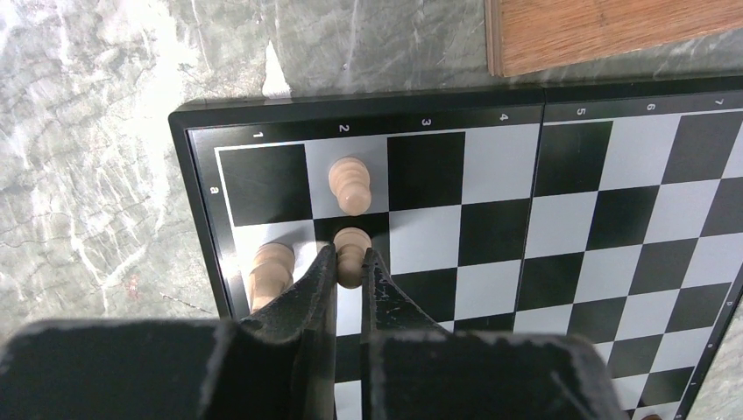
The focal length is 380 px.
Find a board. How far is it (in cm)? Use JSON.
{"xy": [548, 34], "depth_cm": 14.0}
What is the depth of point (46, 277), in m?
0.17
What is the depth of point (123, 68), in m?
0.14
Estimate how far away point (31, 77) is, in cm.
13.5
